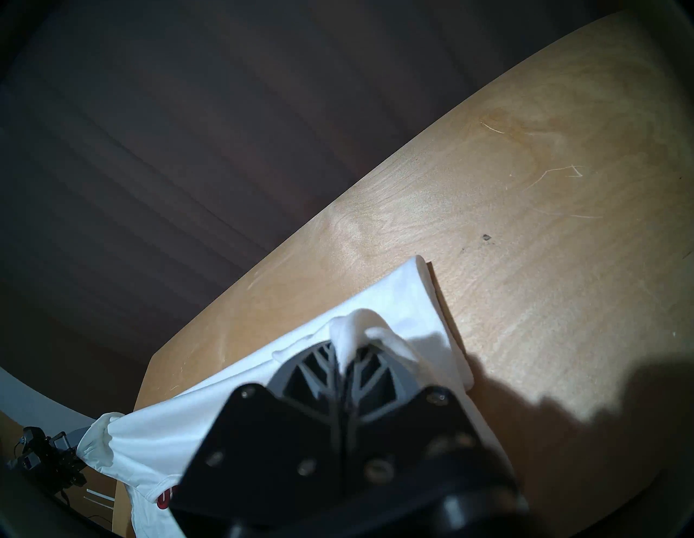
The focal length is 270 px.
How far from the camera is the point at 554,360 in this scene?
10.9 cm

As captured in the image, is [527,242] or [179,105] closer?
[527,242]

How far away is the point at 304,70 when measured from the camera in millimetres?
640

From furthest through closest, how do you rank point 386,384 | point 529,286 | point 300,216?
point 300,216, point 529,286, point 386,384

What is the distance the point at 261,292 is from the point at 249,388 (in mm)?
294

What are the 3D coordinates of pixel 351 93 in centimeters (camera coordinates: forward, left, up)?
(68.8, -2.3, 47.7)

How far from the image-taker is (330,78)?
0.658 meters

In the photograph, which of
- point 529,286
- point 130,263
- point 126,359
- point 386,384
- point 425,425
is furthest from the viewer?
point 126,359

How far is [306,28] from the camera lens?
56.5 cm

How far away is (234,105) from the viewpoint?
691mm

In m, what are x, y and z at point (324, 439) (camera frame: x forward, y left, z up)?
(0.061, 0.005, -0.042)

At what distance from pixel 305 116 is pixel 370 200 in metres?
0.581

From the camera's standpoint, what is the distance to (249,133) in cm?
75.4

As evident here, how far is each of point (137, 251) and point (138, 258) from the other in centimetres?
3.9

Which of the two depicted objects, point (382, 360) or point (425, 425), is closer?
point (425, 425)

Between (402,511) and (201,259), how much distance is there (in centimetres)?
123.7

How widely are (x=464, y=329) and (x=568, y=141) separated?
0.154 metres

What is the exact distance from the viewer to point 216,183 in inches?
34.06

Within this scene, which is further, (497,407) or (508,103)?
(508,103)

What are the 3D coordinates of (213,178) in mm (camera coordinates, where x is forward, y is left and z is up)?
(851, 436, 297)

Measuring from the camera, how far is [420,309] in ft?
0.557

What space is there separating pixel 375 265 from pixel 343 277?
0.039 metres

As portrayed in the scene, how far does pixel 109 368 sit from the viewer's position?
1.748 m
